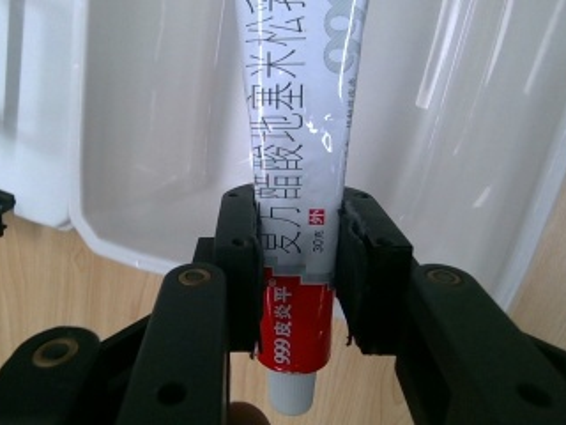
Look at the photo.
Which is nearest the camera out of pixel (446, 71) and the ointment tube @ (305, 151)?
The ointment tube @ (305, 151).
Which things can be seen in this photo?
A tube with Chinese writing, black gripper jaws, a white plastic tray and a wood-look surface.
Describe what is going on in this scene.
A black gripper is holding a white and red tube of ointment between its two jaws, with the cap pointing toward the bottom of the picture. Behind it is a shiny white plastic tray resting on a light wood-look surface.
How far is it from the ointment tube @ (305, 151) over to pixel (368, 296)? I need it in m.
0.036 meters.
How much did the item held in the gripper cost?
The photo can't show its price.
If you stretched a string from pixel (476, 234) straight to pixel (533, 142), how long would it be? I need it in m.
0.064 meters.
